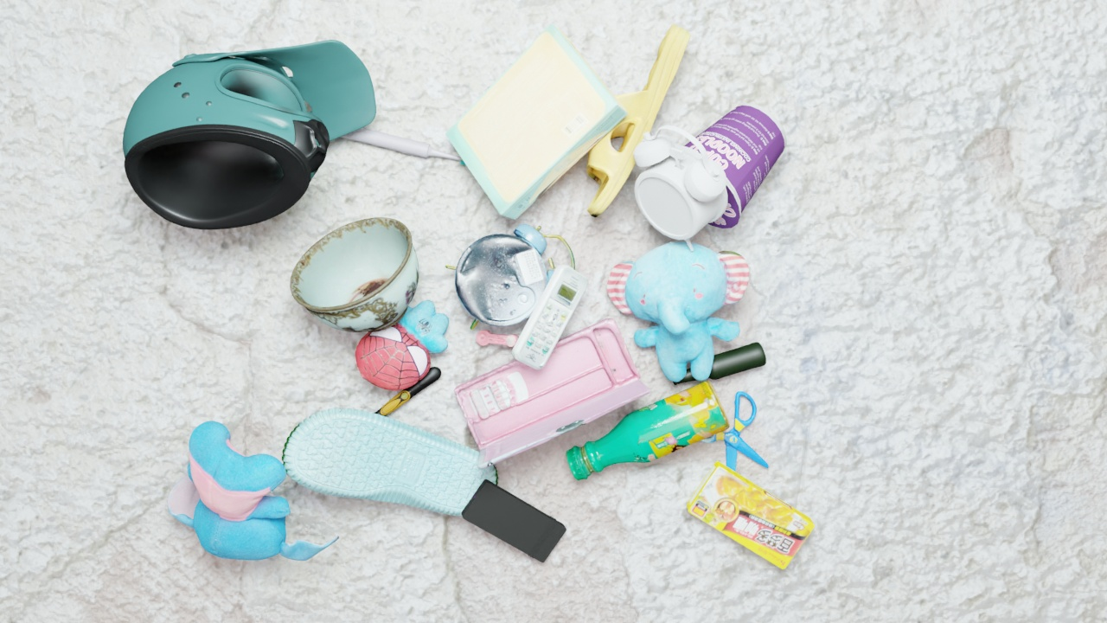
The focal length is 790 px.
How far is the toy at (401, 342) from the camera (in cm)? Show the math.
Edge pixels: (360, 373), (448, 319)
Real size ≈ 13.4 cm
Size in pixels = √((448 - 360)² + (373 - 319)²) = 103 px
Distance = focal length · real size / size in pixels = 790 · 13.4 / 103 = 102.8 cm
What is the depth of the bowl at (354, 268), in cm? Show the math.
Edge pixels: (291, 275), (419, 274)
Real size ≈ 16.0 cm
Size in pixels = √((419 - 291)² + (275 - 274)²) = 128 px
Distance = focal length · real size / size in pixels = 790 · 16.0 / 128 = 98.8 cm
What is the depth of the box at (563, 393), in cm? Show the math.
Edge pixels: (467, 426), (629, 353)
Real size ≈ 22.4 cm
Size in pixels = √((629 - 467)² + (426 - 353)²) = 178 px
Distance = focal length · real size / size in pixels = 790 · 22.4 / 178 = 99.4 cm
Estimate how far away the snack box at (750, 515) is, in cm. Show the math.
Edge pixels: (701, 485), (800, 547)
Real size ≈ 15.4 cm
Size in pixels = √((800 - 701)² + (547 - 485)²) = 117 px
Distance = focal length · real size / size in pixels = 790 · 15.4 / 117 = 104.0 cm
